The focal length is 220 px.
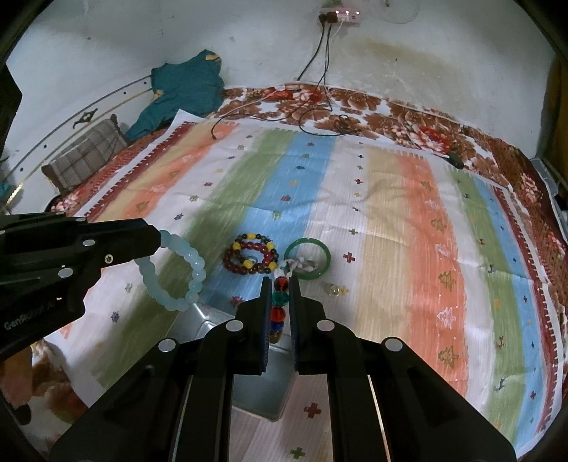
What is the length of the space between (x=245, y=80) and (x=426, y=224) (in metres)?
1.03

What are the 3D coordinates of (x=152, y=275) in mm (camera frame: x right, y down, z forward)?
(-86, 28, 123)

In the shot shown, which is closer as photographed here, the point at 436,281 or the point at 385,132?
the point at 436,281

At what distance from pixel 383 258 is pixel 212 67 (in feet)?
3.74

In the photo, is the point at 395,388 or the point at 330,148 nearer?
the point at 395,388

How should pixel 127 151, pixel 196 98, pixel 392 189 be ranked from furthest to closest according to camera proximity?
pixel 196 98 > pixel 127 151 > pixel 392 189

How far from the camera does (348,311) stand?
28.0 centimetres

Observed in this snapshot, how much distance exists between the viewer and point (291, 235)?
374mm

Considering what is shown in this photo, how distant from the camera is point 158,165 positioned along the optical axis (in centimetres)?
55.9

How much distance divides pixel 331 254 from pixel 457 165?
61.4cm

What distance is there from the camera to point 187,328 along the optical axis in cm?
23.6

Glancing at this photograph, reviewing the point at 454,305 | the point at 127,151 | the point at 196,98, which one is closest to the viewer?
the point at 454,305

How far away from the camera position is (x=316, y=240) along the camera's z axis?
14.23 inches

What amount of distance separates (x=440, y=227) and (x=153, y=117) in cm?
105.3

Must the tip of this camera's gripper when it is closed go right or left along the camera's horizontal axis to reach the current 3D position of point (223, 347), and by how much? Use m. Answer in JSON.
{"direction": "left", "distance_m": 0.022}

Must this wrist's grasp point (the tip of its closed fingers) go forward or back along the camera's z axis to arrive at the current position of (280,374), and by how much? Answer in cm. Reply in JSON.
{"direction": "forward", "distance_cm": 9.5}

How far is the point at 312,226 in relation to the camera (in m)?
0.38

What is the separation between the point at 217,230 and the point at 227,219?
3.0cm

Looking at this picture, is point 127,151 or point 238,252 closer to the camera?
point 238,252

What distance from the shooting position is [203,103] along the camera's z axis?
77.6 cm

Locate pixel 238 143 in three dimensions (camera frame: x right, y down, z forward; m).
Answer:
(-0.134, -0.264, 0.604)

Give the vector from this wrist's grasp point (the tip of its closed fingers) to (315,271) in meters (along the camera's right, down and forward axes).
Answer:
(0.047, 0.022, 0.197)

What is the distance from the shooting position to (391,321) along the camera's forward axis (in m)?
0.27

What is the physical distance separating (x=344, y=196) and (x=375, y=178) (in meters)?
0.12

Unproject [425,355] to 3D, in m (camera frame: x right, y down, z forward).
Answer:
(0.200, 0.173, 0.223)

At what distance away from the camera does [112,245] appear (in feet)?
0.28

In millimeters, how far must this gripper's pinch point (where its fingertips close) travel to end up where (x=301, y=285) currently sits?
190
